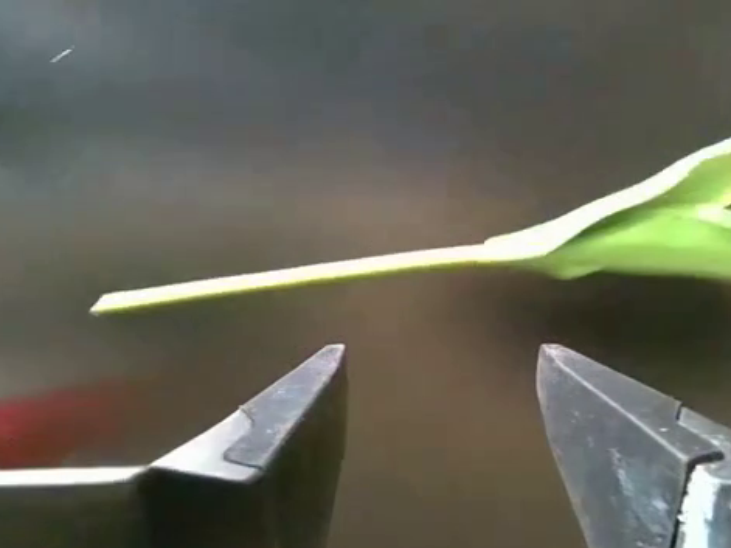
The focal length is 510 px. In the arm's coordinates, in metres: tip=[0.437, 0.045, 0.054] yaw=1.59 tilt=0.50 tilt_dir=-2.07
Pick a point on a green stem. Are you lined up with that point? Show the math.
Green stem: pixel (453, 256)
Where the gripper would land: (516, 320)
Gap right in the image ≈ -0.021 m
Gap up in the image ≈ 0.019 m
Image right, in the arm's axes = (cos(yaw), sin(yaw)) = (cos(1.59), sin(1.59)) = (-0.019, 1.000)
Image up, in the arm's axes = (-sin(yaw), cos(yaw)) = (-1.000, -0.019)
Move = gap right × image right + gap up × image up = -0.021 × (-0.019, 1.000) + 0.019 × (-1.000, -0.019) = (-0.019, -0.021) m
New position = tip + move = (0.437, 0.045) + (-0.019, -0.021) = (0.418, 0.024) m
Distance to move = √((-0.019)² + (-0.021)²) = 0.028 m
Lined up (within 0.02 m)? 0.028 ≥ 0.02, so no
